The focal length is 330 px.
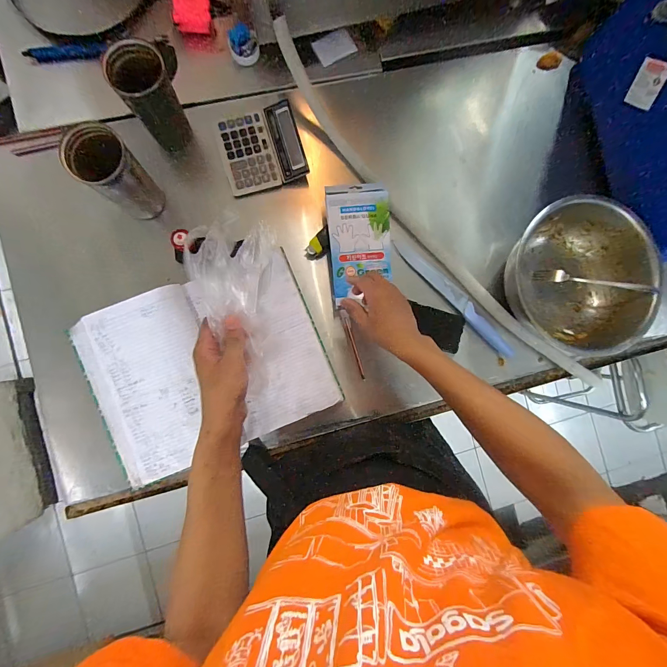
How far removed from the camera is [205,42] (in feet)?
2.10

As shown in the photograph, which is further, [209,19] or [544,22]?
[544,22]

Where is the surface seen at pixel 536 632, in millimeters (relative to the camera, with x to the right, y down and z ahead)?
(124, 183, 204)

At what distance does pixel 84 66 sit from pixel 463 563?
932 millimetres

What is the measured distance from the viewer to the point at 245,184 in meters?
0.63

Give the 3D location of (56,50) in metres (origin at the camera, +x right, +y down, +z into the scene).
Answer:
(-0.501, -0.513, 0.602)

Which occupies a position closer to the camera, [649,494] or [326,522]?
[326,522]

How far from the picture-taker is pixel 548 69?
69.8 cm

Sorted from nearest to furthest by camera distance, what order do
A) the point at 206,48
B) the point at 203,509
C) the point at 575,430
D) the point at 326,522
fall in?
the point at 326,522 < the point at 203,509 < the point at 206,48 < the point at 575,430

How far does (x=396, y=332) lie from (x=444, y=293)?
0.20 metres

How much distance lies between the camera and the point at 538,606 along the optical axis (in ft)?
0.73

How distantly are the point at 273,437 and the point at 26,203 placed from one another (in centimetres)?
88.5

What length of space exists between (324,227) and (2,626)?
2.10m

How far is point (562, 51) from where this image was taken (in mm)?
709

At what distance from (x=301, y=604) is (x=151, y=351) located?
1.530 ft

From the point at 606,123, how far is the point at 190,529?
1.00 meters

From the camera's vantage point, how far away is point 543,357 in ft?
2.13

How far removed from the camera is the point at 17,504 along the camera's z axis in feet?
3.87

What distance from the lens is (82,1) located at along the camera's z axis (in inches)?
24.01

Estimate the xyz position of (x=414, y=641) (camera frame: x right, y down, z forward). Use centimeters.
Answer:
(5.3, 20.0, 21.6)

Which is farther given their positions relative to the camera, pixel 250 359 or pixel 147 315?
pixel 147 315

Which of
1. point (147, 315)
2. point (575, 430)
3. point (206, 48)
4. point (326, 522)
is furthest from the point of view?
point (575, 430)

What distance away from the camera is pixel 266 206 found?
645 mm
